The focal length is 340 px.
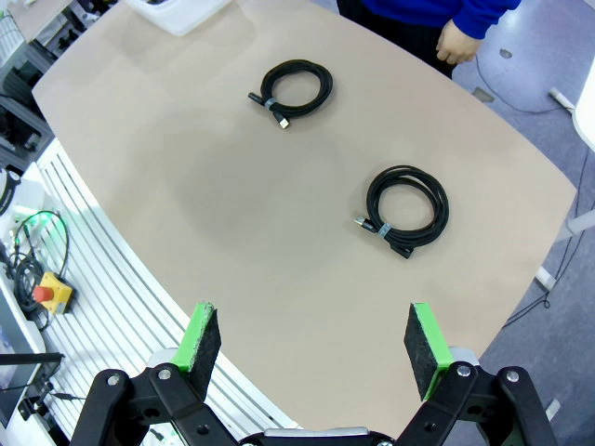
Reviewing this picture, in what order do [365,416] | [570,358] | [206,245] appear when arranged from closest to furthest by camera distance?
[365,416], [206,245], [570,358]

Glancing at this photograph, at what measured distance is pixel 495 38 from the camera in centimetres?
153.5

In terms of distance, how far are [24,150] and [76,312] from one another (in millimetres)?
1707

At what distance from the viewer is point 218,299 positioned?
0.492m

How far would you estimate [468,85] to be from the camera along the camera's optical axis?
58.22 inches

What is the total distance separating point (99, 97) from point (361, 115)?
1.885 feet

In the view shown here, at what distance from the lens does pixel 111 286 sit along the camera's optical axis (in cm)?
67.8

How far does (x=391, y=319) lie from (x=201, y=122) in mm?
457

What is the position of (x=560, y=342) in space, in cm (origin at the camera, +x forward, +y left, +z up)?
(114.0, -117.6, -51.1)

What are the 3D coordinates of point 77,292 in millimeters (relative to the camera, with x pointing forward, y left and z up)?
(688, 535, -153)

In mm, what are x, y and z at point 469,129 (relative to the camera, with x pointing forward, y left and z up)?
(508, -287, 168)

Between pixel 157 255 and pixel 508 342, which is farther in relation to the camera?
pixel 508 342

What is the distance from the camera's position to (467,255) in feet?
1.514

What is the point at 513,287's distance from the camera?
0.440 meters

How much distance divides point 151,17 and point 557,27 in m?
2.450

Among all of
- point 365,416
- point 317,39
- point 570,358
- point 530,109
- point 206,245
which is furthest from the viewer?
point 530,109

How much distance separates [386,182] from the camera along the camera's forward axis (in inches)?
19.09

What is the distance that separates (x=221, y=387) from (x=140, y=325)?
0.220 metres

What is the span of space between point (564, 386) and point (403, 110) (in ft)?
4.925

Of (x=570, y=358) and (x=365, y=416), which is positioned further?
(x=570, y=358)

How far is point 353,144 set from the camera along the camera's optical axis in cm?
52.4

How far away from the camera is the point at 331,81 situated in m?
0.540
